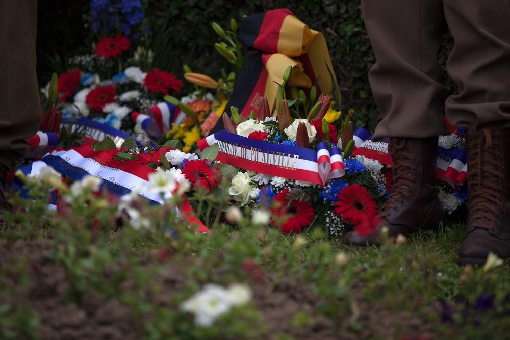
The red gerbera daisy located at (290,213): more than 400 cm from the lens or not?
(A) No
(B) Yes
(A)
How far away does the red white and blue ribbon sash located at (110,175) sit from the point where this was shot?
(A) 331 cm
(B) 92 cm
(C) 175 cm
(C)
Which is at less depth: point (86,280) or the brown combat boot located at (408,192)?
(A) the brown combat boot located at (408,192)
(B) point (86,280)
(B)
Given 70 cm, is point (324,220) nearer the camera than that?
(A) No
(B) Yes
(A)
